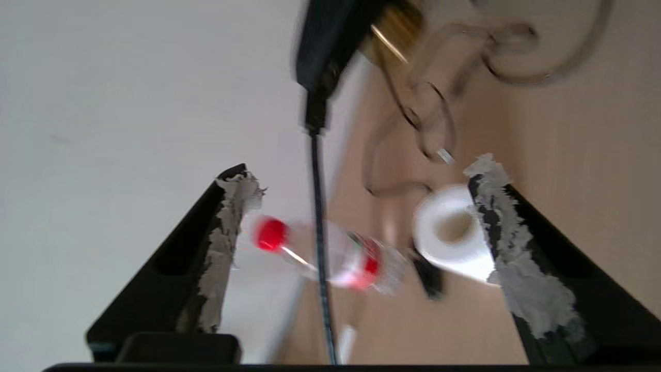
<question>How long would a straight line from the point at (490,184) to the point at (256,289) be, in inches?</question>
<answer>About 19.0 in</answer>
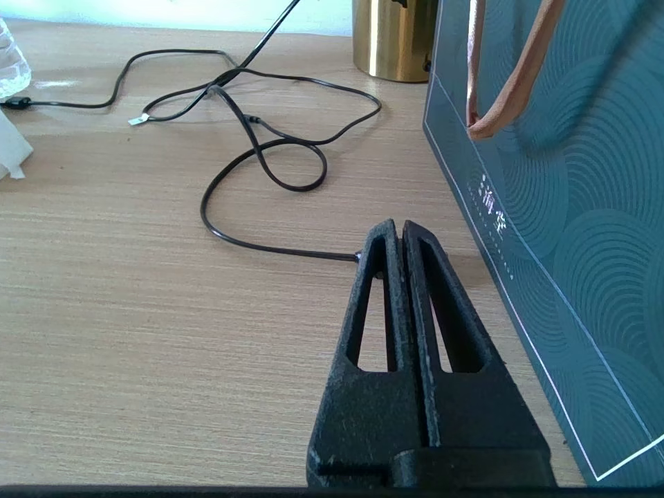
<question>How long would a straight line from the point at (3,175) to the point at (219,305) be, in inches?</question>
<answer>About 9.6 in</answer>
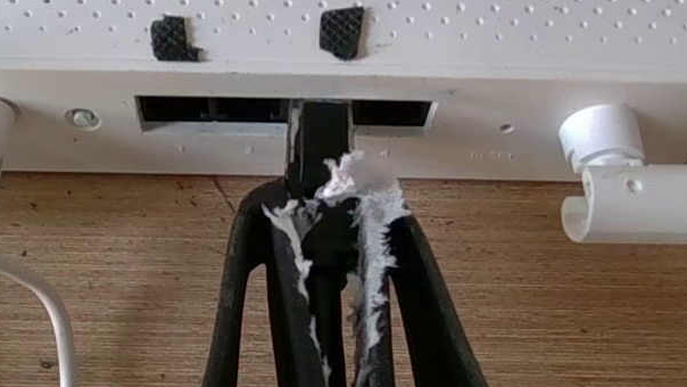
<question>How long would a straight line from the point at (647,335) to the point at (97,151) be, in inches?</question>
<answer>About 4.5 in</answer>
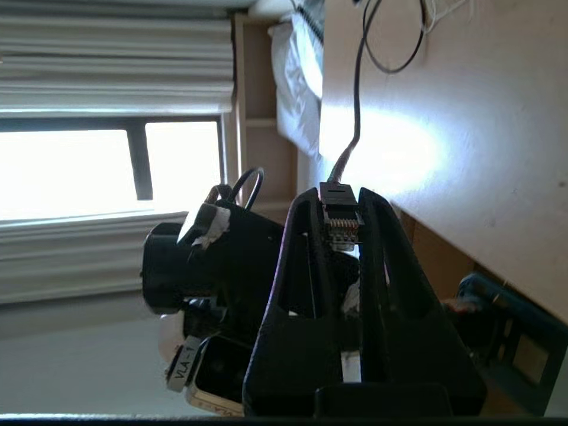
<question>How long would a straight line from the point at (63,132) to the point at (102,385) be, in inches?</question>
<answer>About 62.8 in</answer>
